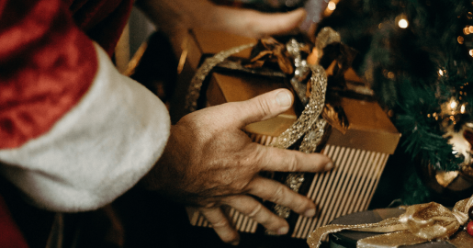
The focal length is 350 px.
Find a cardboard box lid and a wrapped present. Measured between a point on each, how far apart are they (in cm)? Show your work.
Cardboard box lid: at (355, 111), depth ≈ 37.4 cm
Wrapped present: at (338, 142), depth ≈ 35.8 cm
Offset across the image ≈ 4.0 cm
Depth offset = 37.4 − 35.8 = 1.6 cm
Straight-line distance = √(offset across the image² + depth offset²) = √(4.0² + 1.6²) = 4.3 cm
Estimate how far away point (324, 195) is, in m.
0.39
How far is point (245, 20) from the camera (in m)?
0.51
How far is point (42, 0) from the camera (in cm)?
21.9
